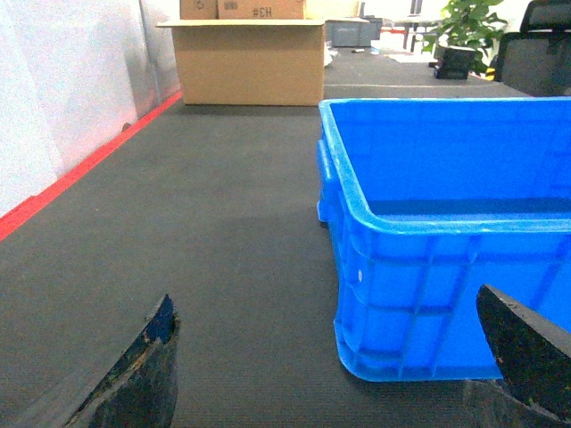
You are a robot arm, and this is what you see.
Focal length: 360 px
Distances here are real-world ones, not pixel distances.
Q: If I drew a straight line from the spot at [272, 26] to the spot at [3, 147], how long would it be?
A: about 728 mm
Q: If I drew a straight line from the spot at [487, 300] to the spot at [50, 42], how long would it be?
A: about 886 mm
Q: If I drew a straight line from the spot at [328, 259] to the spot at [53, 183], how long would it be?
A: about 586 mm
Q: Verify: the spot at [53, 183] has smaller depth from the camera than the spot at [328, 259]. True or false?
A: false
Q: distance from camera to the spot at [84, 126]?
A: about 819 mm
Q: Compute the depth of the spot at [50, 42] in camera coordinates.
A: about 704 mm
